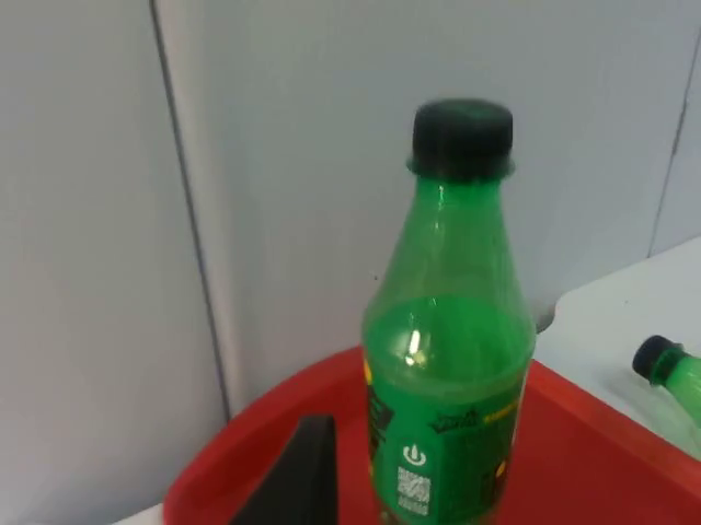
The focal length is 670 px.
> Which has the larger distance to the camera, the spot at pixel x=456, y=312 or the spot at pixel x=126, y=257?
the spot at pixel x=126, y=257
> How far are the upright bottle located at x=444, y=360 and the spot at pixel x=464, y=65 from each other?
0.229 metres
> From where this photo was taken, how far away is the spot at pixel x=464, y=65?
0.384 metres
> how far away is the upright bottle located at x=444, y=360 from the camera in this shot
0.211 metres
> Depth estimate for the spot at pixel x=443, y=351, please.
0.211 metres
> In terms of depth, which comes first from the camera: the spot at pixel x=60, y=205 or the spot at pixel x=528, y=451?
the spot at pixel x=60, y=205
